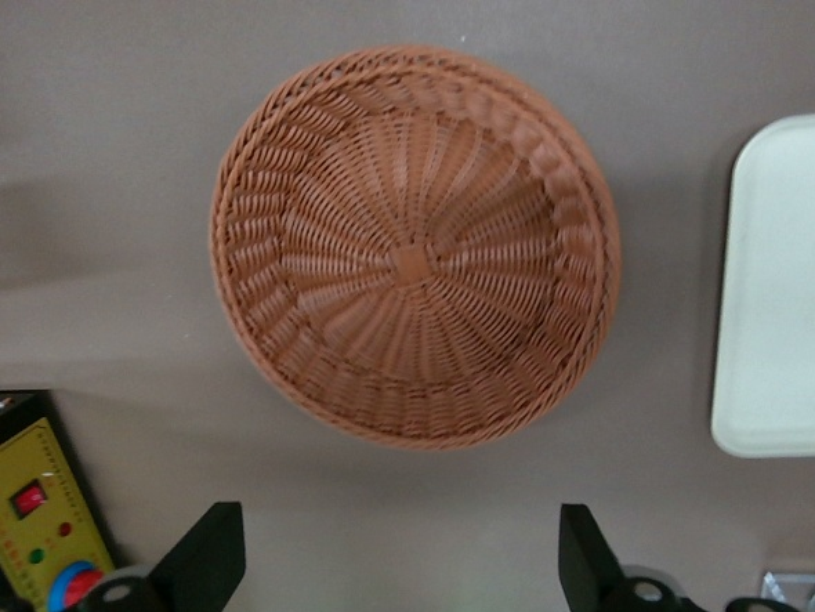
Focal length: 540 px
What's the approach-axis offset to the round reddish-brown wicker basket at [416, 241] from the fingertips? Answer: Looks like 26.2 cm.
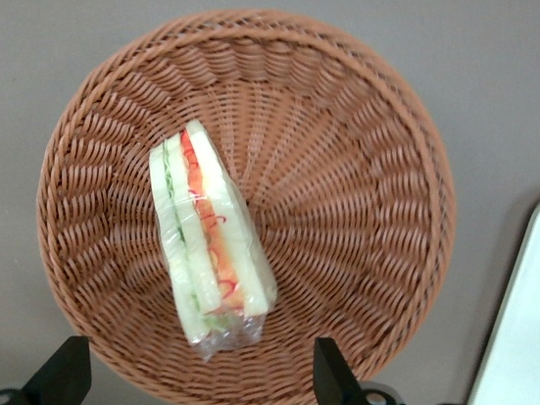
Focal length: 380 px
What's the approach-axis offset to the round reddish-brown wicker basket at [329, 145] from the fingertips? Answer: Looks like 14.2 cm.
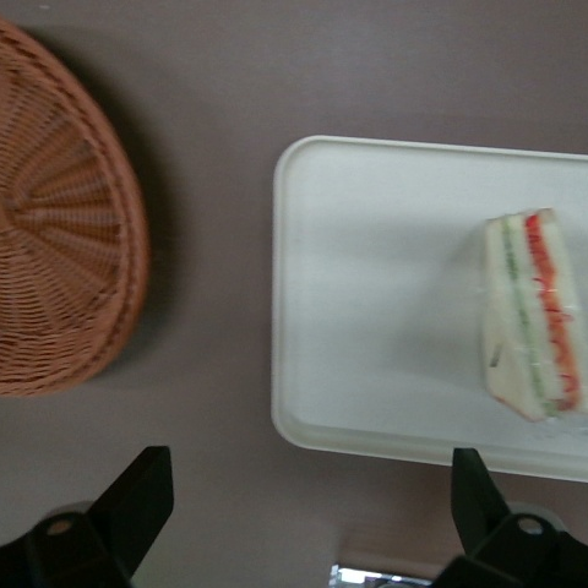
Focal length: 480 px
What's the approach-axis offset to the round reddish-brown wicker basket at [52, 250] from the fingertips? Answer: Looks like 23.8 cm.
